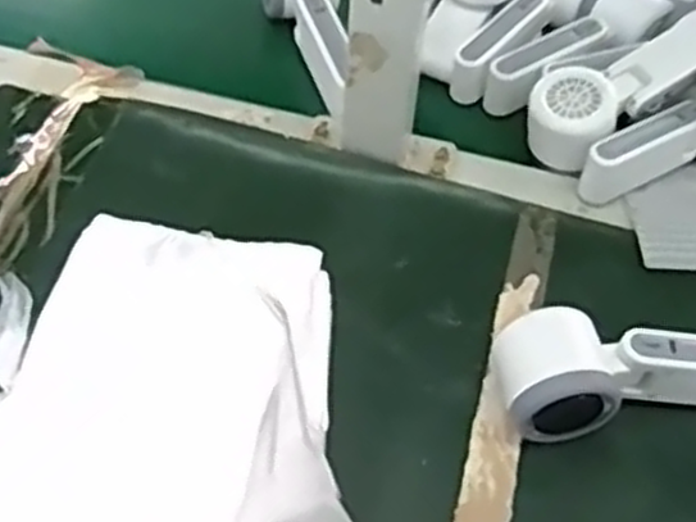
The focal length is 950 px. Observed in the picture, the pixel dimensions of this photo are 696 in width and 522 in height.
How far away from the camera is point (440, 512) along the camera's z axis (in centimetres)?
48.8

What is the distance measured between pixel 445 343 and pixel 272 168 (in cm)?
16.2

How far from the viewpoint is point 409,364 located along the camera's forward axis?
540mm

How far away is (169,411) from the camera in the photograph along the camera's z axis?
0.477 m

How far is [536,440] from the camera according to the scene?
0.511 m

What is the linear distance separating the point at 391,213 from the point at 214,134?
12.8 cm

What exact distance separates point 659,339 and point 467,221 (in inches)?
5.91

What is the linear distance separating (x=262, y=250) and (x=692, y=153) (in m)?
0.316

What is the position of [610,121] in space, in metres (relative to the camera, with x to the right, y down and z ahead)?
(0.173, -0.092, 0.616)

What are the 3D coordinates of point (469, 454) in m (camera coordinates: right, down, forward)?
(0.066, 0.104, 0.507)

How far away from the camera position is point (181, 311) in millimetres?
510

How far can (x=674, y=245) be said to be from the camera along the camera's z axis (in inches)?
23.77

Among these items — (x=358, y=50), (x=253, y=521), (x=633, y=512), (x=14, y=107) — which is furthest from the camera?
(x=14, y=107)

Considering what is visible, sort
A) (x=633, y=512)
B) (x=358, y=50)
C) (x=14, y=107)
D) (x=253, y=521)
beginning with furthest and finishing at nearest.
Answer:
(x=14, y=107) → (x=358, y=50) → (x=633, y=512) → (x=253, y=521)

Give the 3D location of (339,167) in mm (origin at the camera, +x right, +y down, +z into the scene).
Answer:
(-5, -61, 616)

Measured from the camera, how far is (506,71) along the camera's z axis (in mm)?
658

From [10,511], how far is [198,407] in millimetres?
96

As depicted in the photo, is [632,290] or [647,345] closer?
[647,345]

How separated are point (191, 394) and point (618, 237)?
29.2cm

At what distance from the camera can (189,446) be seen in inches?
18.38

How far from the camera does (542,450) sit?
51.1cm

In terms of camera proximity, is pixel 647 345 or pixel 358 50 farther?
pixel 358 50
